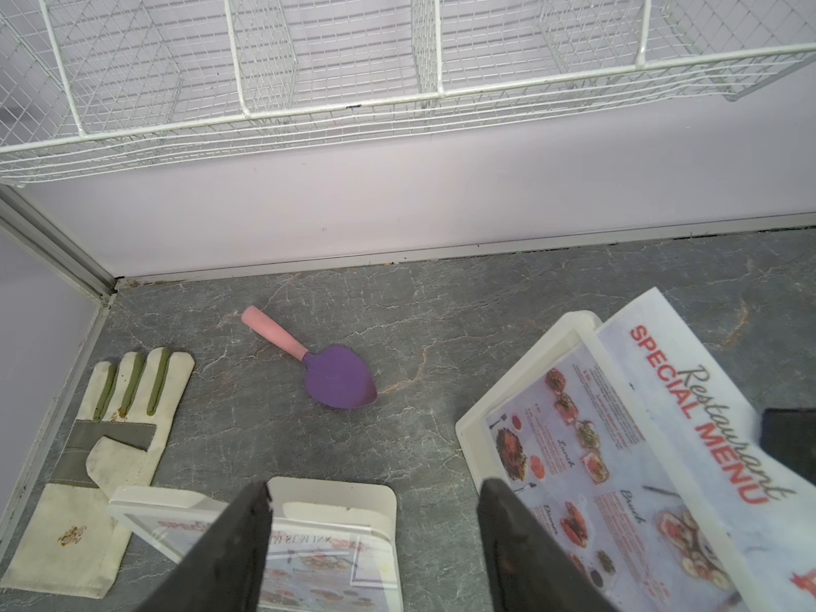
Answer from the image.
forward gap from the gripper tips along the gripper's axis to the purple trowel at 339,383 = 28.5 centimeters
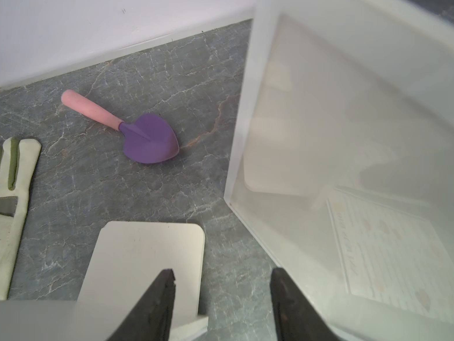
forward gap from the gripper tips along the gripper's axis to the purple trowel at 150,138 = 21.8 centimeters
